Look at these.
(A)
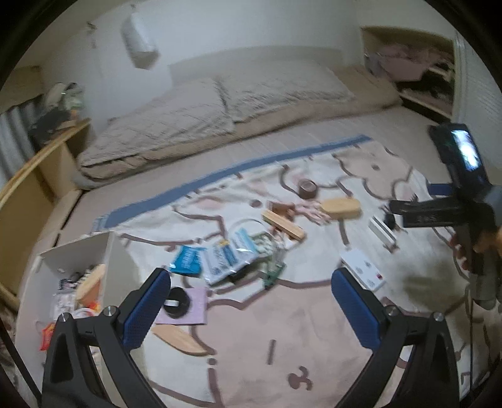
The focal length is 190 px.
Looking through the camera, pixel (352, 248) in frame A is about 296 millimeters away.
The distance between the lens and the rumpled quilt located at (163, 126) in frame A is 671 millimeters.
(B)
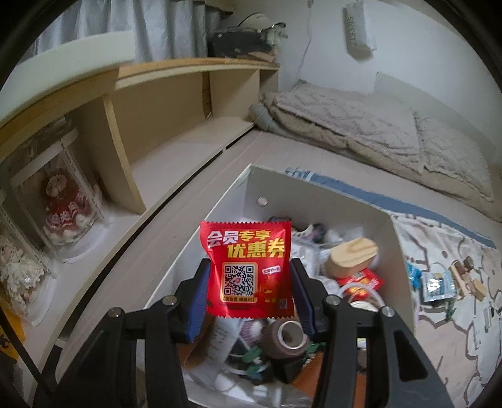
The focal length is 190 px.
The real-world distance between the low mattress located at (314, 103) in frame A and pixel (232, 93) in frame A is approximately 375 millimeters.
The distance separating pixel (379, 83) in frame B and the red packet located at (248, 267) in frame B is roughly 1182 millimeters.
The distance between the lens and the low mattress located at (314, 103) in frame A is 748 millimeters.
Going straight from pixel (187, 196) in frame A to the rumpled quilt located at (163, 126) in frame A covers 438 millimeters.
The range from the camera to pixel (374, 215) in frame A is 308 millimeters.
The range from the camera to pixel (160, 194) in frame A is 507 millimeters.
